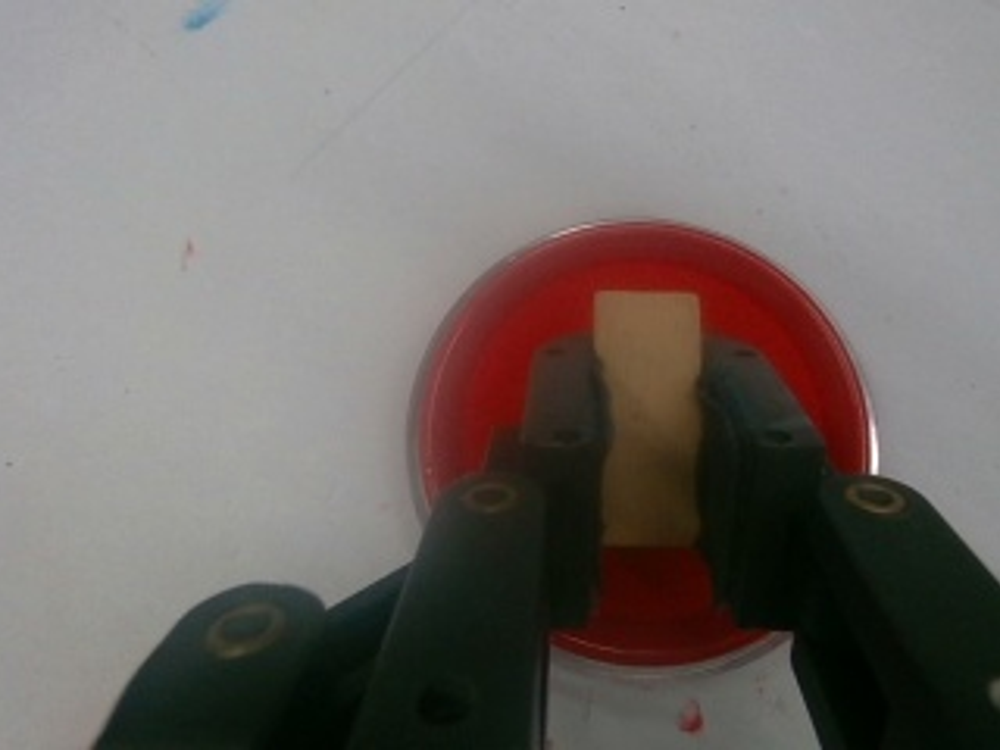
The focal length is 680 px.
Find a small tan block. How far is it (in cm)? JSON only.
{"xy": [648, 407], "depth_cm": 9.3}
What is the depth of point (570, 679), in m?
0.115
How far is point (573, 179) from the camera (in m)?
0.143
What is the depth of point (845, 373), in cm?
11.5
